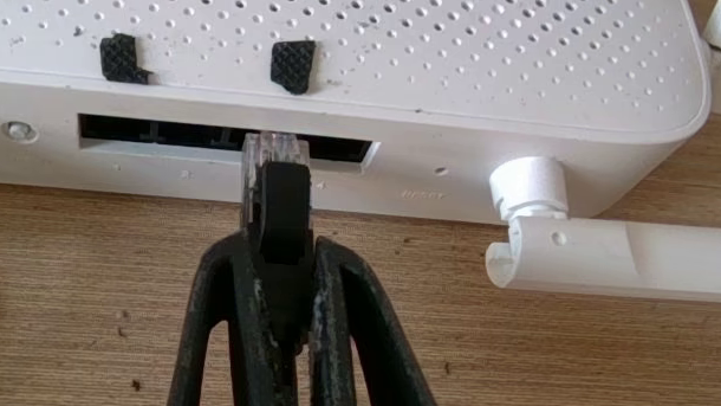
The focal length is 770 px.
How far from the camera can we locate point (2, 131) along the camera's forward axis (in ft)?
0.462

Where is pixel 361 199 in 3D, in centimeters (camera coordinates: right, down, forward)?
(0.0, -0.1, 17.4)

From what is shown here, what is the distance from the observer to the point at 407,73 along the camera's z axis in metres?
0.153

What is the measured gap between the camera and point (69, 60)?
134 millimetres

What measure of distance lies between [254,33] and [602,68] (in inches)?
2.71

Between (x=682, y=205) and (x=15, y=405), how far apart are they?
175 mm

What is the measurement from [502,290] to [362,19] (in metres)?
0.070

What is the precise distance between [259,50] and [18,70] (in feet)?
0.144

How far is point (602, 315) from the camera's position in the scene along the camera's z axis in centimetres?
18.8

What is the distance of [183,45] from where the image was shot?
14.2 centimetres

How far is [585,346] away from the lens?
0.603 ft

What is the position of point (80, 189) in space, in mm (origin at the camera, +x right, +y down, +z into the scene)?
(-61, -3, 163)

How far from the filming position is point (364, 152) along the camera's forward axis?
0.541 ft

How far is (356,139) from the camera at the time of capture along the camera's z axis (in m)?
0.154

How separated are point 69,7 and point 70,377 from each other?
7.1 cm

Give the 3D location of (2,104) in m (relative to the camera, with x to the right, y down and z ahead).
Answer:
(-0.065, -0.018, 0.134)

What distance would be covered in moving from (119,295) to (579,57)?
10.4cm

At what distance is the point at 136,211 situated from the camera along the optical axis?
16.4 cm
